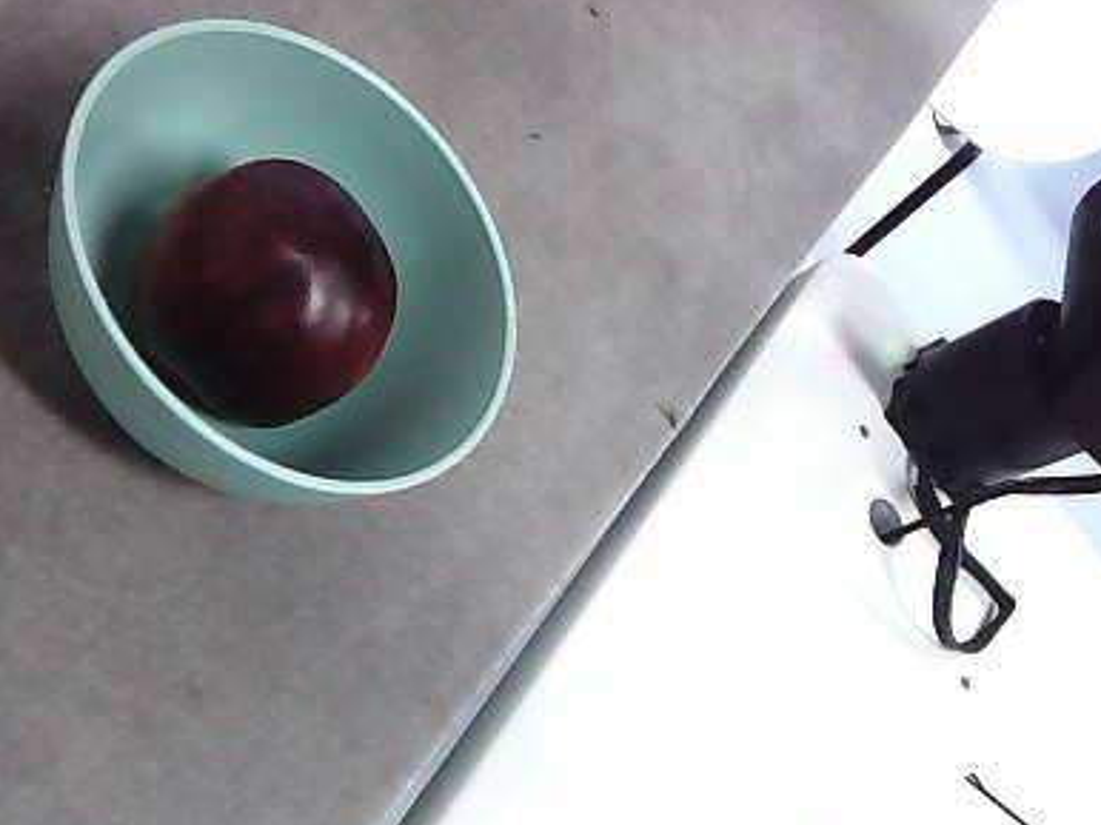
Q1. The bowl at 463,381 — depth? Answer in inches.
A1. 13.1 inches

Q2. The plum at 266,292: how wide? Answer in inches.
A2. 2.3 inches

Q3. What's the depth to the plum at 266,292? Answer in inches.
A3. 11.7 inches

